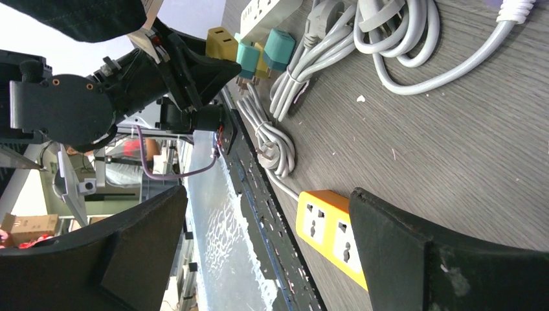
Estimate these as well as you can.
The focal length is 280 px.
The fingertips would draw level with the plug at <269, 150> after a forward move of 6.3 in.
